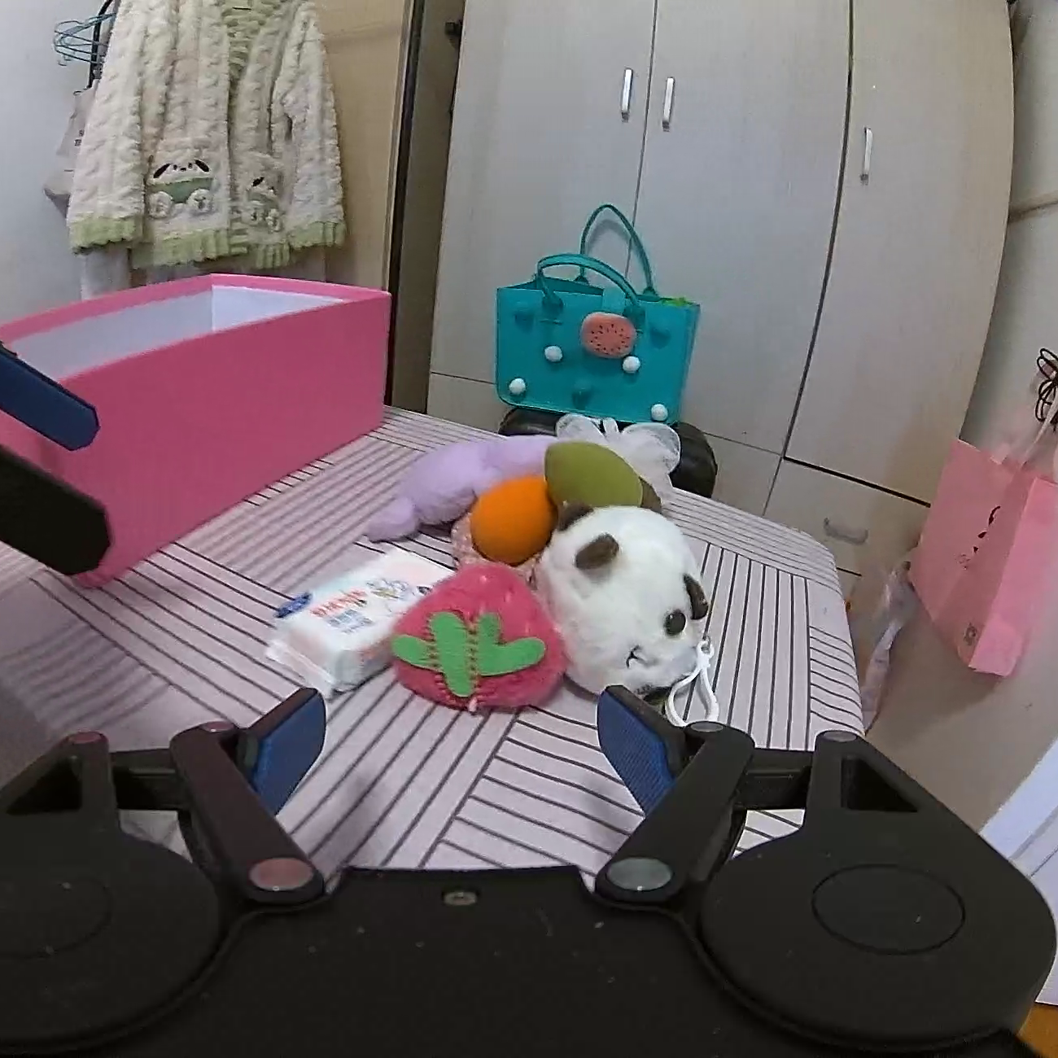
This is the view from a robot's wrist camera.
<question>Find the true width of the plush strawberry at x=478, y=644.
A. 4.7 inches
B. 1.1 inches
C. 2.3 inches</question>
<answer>C.</answer>
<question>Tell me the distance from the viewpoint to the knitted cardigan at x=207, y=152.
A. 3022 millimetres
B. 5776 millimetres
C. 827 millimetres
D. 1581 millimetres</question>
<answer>C.</answer>
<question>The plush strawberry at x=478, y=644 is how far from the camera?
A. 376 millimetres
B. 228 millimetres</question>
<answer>B.</answer>
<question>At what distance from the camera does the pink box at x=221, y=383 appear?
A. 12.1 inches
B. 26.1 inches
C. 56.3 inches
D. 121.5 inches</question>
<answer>A.</answer>
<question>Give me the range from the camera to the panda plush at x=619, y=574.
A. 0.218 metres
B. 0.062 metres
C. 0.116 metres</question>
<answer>A.</answer>
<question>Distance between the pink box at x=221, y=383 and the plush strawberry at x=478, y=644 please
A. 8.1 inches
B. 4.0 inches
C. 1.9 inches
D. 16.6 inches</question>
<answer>A.</answer>
